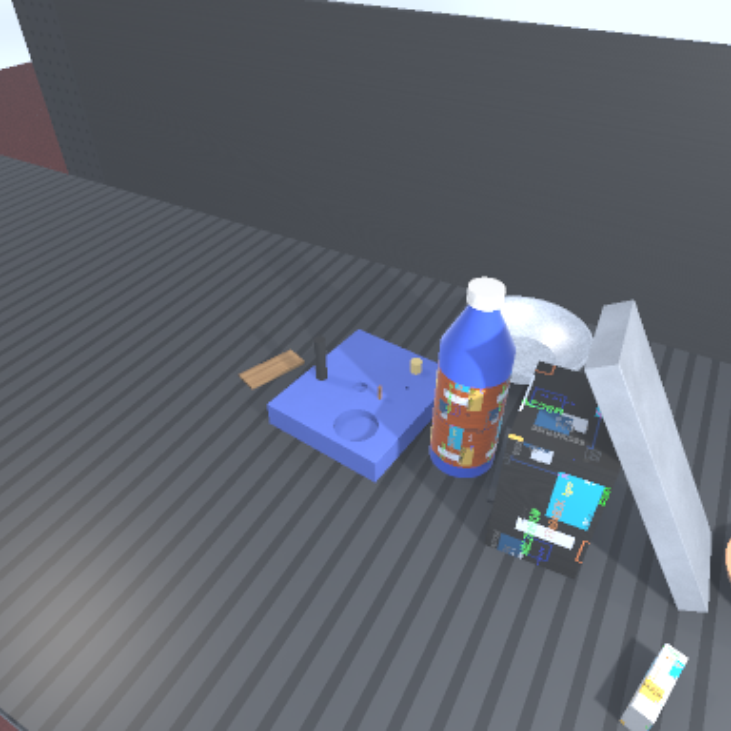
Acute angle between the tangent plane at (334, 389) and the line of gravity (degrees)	89
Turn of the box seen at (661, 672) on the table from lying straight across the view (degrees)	46
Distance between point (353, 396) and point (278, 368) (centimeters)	11.8
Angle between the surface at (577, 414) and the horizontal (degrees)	0
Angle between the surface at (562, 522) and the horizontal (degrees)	90
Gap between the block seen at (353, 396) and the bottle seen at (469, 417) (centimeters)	1.7
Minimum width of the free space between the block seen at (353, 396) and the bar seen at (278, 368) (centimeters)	3.4
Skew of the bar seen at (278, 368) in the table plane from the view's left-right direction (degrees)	40
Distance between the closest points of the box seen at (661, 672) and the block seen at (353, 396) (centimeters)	26.8
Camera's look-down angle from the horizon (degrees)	40
